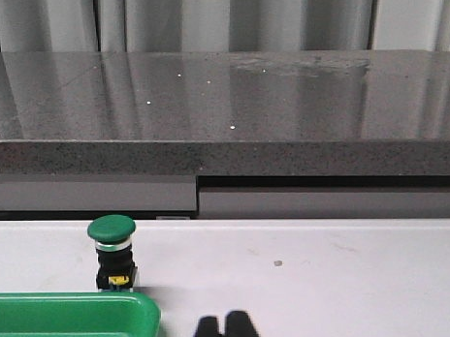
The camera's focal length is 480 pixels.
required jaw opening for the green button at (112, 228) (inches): 1.5
